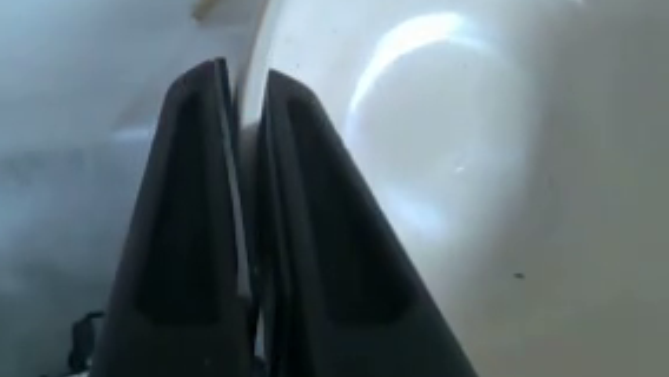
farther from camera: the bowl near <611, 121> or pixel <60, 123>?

Pixel <60, 123> is farther.

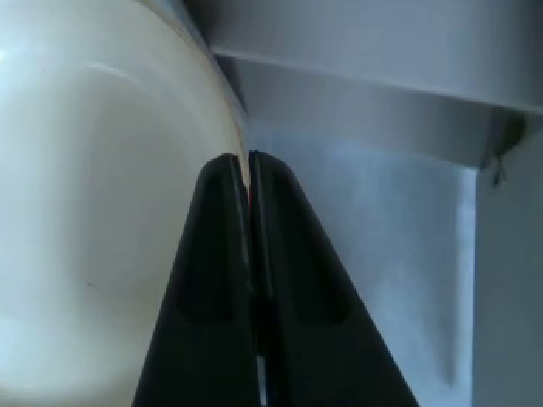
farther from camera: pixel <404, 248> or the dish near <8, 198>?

Pixel <404, 248> is farther.

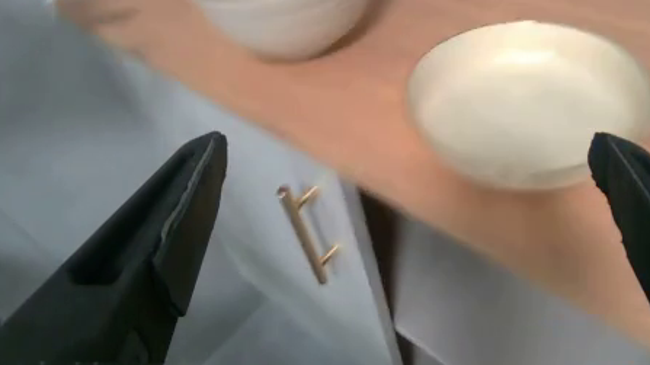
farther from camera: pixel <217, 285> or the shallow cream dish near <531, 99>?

Pixel <217, 285> is farther.

